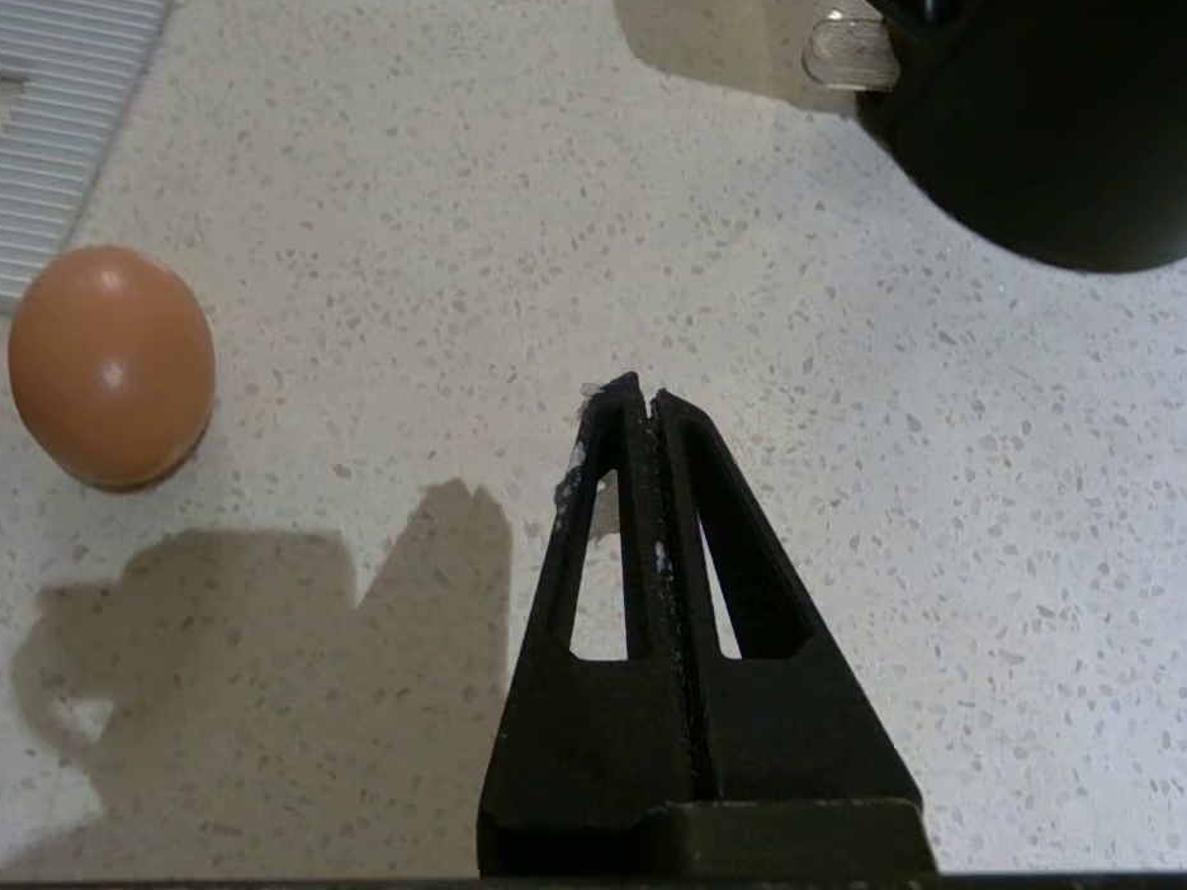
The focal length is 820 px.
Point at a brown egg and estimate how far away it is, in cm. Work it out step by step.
Pixel: (109, 353)
Opposite edges: (112, 246), (112, 487)
Apparent span = 487 − 246 = 241 px
Physical span ≈ 5.2 cm
Depth = focal length × physical span / apparent span = 820 × 5.2 / 241 = 17.7 cm
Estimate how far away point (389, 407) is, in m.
0.224
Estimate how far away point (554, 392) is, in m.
0.229
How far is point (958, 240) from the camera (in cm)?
25.7
